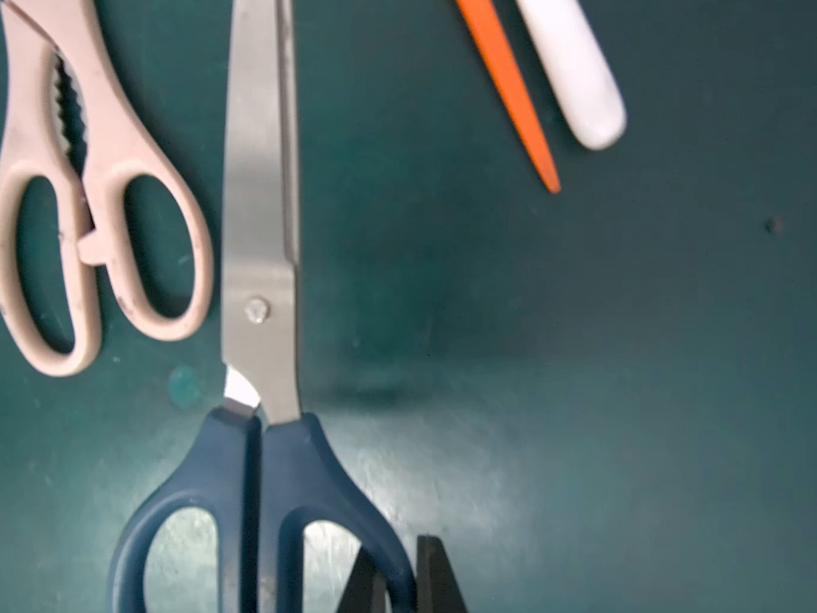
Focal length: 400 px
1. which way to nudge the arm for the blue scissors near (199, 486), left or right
Left, judging by the image.
